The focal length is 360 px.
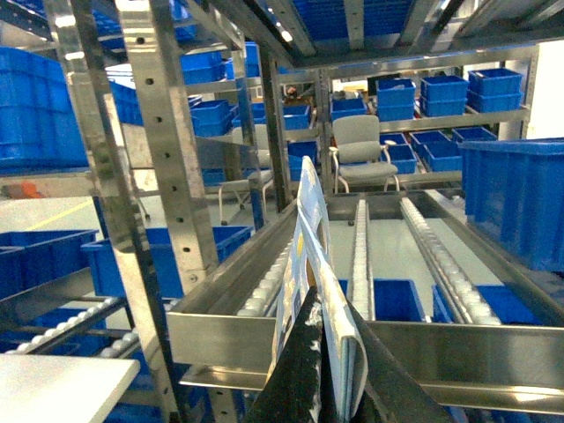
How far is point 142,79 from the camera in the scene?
47.2cm

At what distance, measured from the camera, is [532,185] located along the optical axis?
474 millimetres

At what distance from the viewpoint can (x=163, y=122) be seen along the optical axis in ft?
1.598

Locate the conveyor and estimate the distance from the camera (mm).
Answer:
[265, 295], 553 mm

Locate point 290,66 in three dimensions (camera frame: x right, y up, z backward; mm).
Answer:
(0, 474, -1095)

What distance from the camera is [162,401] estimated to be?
0.654 meters

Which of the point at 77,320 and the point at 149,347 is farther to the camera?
the point at 77,320

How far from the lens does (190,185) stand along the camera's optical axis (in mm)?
522

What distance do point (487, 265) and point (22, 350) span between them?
981 mm

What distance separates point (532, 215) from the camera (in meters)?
0.483

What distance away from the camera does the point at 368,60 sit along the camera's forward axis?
1.102 metres

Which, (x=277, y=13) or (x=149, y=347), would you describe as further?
(x=277, y=13)

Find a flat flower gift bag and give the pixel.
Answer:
[310,265]

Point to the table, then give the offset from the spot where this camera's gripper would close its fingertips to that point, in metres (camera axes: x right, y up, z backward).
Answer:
(53, 388), offset (-0.410, -0.264, -0.497)

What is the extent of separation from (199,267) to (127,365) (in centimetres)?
24.5

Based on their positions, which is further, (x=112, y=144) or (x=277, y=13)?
(x=277, y=13)

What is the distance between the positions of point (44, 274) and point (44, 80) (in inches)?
36.46

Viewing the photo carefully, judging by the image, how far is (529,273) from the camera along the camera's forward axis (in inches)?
19.05

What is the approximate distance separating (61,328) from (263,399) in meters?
1.070

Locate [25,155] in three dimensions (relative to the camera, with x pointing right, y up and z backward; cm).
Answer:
(-40.3, 9.8, -53.6)
